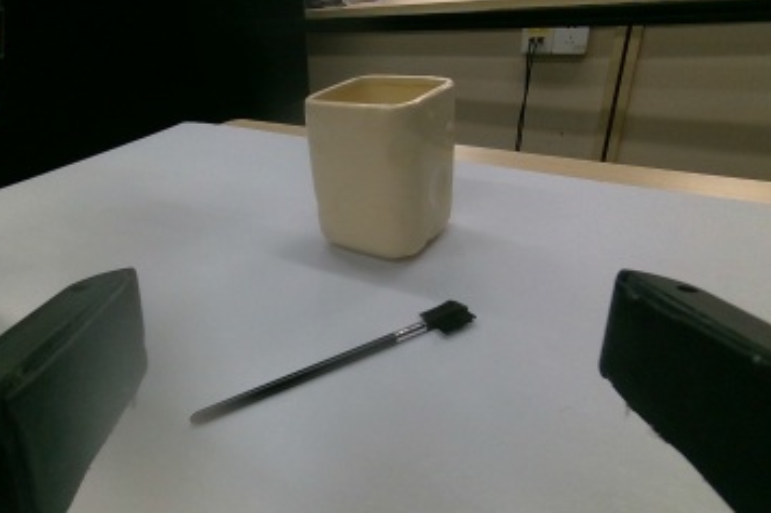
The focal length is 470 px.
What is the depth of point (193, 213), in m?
0.440
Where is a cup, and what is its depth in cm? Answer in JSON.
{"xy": [377, 117], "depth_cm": 27.7}
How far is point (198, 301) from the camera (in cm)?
31.6
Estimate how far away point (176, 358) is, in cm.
27.0
